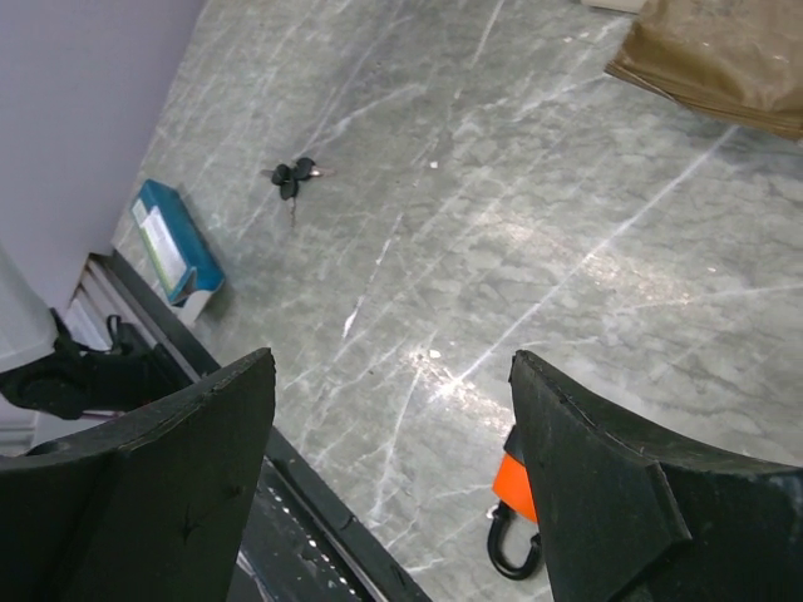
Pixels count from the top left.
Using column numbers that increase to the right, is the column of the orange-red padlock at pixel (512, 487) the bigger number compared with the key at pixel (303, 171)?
yes
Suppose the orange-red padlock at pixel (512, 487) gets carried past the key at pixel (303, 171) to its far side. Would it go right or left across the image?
left
